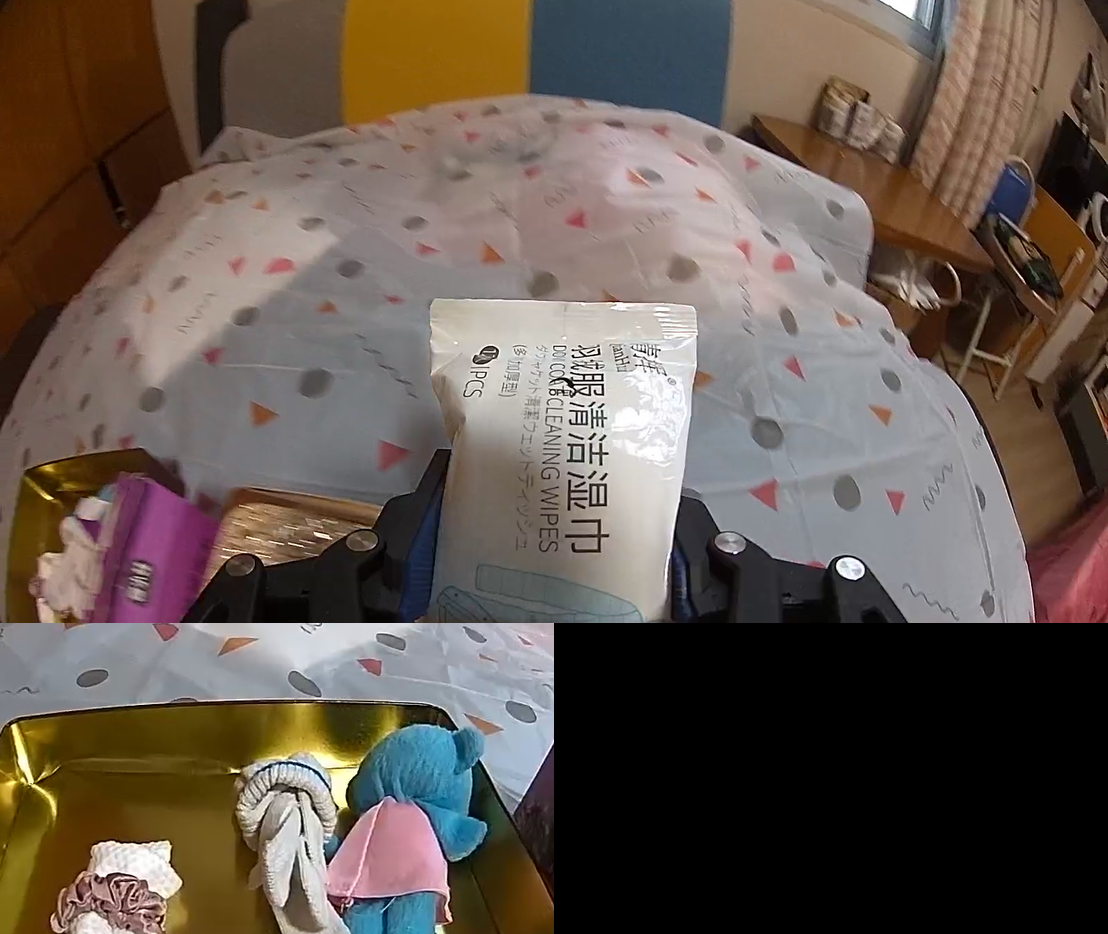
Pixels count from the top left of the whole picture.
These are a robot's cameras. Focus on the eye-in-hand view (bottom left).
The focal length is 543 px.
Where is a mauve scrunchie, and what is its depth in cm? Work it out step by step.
Position in the image: (115, 899)
Edge pixels: (58, 899), (164, 917)
Span in the image = √((164 - 58)² + (917 - 899)²) = 108 px
True span ≈ 4.9 cm
Depth = focal length × true span / span in the image = 543 × 4.9 / 108 = 24.6 cm
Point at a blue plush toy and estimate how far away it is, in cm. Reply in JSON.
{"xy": [406, 869], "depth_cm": 24.5}
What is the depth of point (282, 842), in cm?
23.1
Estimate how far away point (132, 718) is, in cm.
32.6
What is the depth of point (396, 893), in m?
0.241
